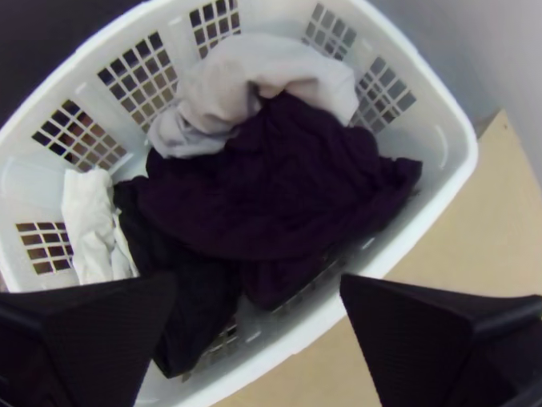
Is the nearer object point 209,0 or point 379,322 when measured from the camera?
point 379,322

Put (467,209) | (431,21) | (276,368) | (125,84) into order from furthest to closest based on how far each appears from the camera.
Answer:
(431,21), (125,84), (467,209), (276,368)

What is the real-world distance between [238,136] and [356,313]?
268 mm

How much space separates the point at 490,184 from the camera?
283 millimetres

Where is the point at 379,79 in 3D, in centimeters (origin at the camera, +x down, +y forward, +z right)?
(-17.1, 33.5, 15.2)

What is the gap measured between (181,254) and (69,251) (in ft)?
0.653

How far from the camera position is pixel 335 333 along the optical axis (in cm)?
24.2

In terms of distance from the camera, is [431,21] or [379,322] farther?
[431,21]

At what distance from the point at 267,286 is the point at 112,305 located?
8.38 inches

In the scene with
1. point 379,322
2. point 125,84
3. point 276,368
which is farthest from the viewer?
point 125,84

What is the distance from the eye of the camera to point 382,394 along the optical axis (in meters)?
0.071

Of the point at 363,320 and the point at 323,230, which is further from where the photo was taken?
the point at 323,230

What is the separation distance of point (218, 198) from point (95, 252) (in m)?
0.190

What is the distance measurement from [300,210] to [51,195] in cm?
37.1

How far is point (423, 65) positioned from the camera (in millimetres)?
277

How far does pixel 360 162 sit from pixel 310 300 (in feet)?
0.496

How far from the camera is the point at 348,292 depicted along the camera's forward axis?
0.103m

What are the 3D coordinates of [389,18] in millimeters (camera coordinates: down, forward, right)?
(-425, 489, 277)

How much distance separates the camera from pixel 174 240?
0.967 ft

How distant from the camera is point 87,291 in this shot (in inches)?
2.30

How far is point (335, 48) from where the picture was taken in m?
0.352

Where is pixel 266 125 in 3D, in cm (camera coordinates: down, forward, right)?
(-9.0, 31.1, -0.5)

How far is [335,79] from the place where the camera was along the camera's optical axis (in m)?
0.300
